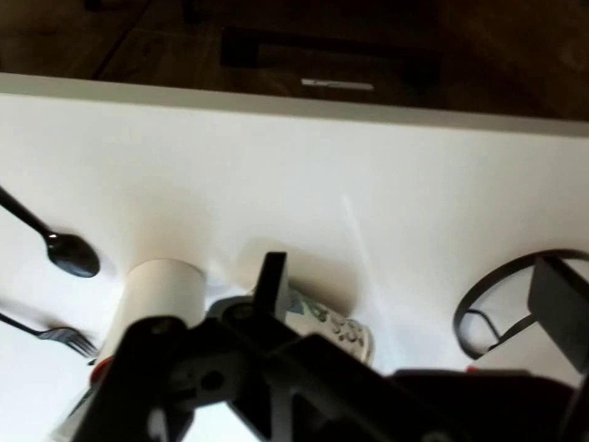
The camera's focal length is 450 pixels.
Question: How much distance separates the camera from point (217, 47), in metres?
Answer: 0.478 meters.

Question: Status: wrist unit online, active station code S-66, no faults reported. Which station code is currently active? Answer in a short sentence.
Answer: The active station code is S-66.

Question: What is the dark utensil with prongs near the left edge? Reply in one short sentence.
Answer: It is a fork.

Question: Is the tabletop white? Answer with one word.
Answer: Yes

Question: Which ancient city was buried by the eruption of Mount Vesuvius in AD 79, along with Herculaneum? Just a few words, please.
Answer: The city of Pompeii

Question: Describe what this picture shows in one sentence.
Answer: A black gripper reaches over a white table holding a black spoon, a fork, a pale cylinder, a patterned rounded item and a black ring-shaped object.

